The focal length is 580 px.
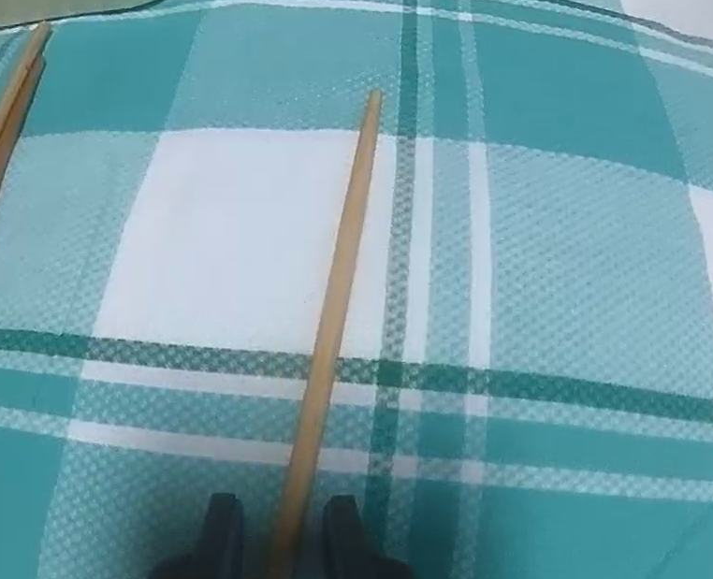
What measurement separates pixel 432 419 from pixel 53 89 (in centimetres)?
18.1

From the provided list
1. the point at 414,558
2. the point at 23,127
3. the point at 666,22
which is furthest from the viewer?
the point at 666,22

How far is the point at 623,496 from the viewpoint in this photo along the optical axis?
126mm

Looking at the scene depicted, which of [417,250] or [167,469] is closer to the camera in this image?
[167,469]

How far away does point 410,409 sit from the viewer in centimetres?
13.6

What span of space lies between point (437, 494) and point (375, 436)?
0.066ft

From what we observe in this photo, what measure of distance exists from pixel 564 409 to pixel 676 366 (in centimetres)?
3.9

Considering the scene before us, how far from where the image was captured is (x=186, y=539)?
0.393 ft

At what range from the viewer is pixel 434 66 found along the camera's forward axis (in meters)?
0.19

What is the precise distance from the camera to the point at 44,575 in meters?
0.11

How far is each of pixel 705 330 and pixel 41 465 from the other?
7.41 inches

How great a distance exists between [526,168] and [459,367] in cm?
7.0

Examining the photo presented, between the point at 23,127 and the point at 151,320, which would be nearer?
the point at 151,320

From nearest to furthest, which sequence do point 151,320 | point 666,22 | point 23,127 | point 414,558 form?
1. point 414,558
2. point 151,320
3. point 23,127
4. point 666,22

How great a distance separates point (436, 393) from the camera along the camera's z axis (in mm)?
138

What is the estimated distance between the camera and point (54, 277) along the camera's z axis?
0.497ft

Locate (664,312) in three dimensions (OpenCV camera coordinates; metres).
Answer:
(0.090, 0.004, 0.150)

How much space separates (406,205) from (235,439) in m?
0.08

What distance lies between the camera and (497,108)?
18.4 centimetres

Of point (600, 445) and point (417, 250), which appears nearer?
point (600, 445)

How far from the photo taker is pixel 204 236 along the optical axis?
0.519 ft

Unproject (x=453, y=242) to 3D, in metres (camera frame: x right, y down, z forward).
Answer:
(0.027, -0.013, 0.158)

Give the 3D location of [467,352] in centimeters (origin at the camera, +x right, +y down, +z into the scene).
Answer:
(2.8, 1.5, 14.3)
